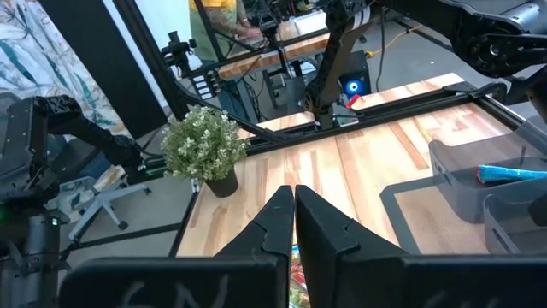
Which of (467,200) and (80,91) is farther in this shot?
(80,91)

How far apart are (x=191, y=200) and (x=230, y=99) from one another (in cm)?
133.2

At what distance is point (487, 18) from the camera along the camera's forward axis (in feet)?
0.837

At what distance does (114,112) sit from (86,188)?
143.9 centimetres

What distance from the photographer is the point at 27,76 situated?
90.55 inches

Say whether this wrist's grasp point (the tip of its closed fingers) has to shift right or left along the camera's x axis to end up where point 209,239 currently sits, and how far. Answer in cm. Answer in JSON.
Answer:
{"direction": "left", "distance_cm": 13.9}

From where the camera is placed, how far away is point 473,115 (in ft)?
2.119

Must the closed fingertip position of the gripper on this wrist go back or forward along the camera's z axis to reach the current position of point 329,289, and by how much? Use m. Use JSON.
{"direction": "back", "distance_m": 0.041}

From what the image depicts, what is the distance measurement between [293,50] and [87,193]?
6.823 feet

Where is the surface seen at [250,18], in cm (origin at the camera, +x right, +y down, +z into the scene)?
(-13.2, -85.5, 178.1)

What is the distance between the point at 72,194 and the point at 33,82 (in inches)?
41.08

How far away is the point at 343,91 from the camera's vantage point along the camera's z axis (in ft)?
6.845

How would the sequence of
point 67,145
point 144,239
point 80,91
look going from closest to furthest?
point 144,239, point 67,145, point 80,91

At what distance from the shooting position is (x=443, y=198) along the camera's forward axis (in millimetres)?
486

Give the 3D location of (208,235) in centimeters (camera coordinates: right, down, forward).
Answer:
(-13.3, 17.9, 59.1)

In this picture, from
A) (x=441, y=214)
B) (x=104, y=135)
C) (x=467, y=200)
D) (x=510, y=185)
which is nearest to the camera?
(x=510, y=185)

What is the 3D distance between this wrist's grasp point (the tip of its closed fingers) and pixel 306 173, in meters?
0.560

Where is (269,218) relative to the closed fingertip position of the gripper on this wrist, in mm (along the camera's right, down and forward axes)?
(-11, 0, -33)

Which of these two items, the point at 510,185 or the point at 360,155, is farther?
the point at 360,155

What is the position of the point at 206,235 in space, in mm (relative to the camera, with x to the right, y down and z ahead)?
(-139, 180, 593)

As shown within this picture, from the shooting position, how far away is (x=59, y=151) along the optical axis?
2074mm

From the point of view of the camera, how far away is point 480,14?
0.851 feet

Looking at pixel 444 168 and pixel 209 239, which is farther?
pixel 209 239

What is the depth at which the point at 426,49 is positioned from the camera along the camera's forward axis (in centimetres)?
325.8

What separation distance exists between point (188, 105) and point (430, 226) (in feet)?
1.961

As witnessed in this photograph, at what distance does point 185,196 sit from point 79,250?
869 mm

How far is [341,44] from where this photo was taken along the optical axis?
1.654ft
